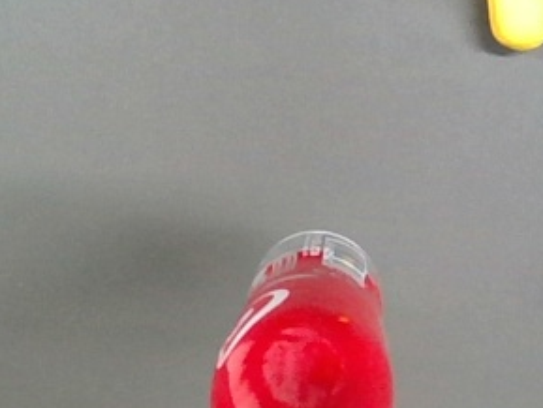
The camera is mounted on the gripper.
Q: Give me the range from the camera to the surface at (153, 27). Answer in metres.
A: around 0.546 meters
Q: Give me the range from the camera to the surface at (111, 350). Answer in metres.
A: around 0.609 meters
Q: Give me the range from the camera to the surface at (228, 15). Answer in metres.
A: around 0.537 meters
